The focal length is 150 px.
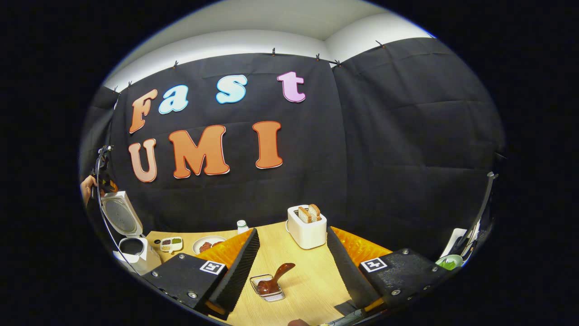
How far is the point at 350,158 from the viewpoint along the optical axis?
95.4 cm

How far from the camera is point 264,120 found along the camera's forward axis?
0.80 m

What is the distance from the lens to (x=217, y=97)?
691 millimetres

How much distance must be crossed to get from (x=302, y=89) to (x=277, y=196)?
0.82 metres

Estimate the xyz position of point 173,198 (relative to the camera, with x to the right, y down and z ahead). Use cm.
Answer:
(-74.4, 23.5, 68.4)

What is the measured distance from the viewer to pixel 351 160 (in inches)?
37.37

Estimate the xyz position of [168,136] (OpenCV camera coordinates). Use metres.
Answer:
(-0.722, -0.198, 0.617)

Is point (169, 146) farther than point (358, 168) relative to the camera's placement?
No

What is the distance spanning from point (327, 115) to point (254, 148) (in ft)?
1.83

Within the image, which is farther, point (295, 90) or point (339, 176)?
point (339, 176)

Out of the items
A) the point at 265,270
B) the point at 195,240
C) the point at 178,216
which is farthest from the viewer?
the point at 178,216

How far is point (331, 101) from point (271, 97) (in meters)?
0.45

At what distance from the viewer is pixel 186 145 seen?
666 millimetres

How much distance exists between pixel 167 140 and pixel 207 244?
700mm

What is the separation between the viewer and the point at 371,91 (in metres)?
0.77

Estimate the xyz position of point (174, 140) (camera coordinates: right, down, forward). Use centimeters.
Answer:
(-67.0, -16.7, 63.3)

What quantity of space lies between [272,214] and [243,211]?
189 millimetres

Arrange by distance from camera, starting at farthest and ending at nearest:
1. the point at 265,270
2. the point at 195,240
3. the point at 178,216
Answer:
1. the point at 178,216
2. the point at 195,240
3. the point at 265,270

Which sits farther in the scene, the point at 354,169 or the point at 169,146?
the point at 354,169

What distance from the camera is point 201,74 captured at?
63.0 cm

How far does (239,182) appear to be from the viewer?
0.80 m

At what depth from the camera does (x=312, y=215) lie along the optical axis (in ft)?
1.81

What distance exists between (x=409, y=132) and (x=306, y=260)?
2.849 ft
